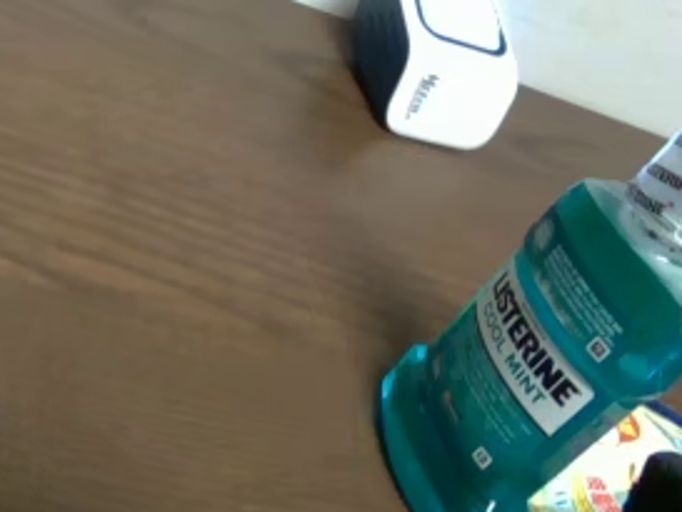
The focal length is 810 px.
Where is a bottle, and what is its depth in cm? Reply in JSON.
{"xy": [595, 318], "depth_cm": 24.2}
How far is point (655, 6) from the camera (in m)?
0.651
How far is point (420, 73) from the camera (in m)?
0.497
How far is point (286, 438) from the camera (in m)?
0.310
